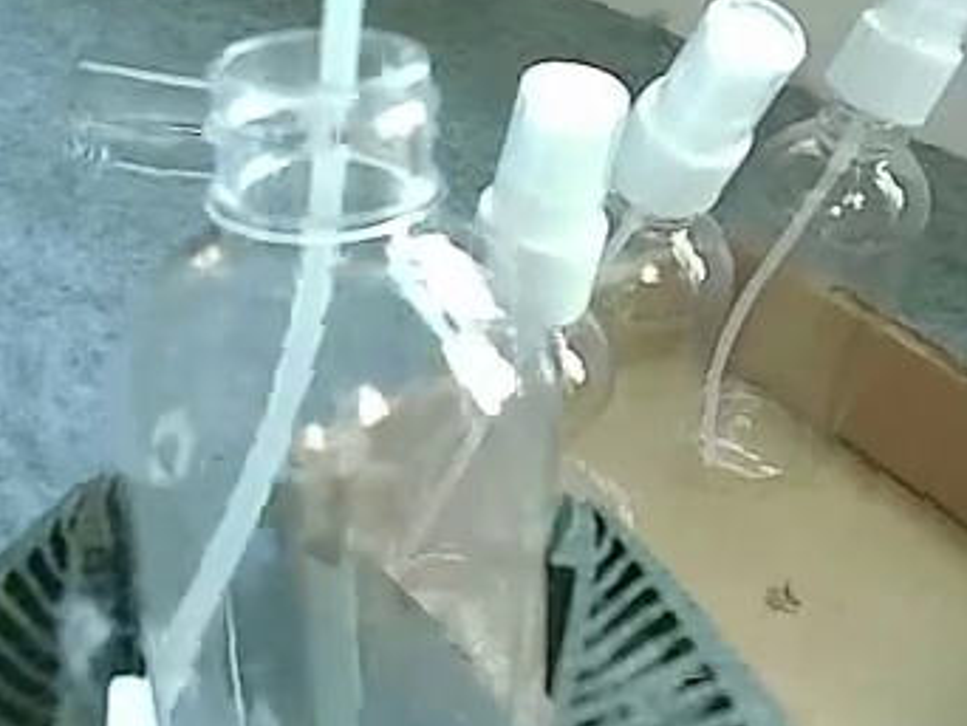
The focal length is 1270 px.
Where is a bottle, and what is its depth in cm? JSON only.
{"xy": [352, 696], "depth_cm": 11.4}
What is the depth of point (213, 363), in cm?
10.8
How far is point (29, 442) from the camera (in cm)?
31.9
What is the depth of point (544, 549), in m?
0.12
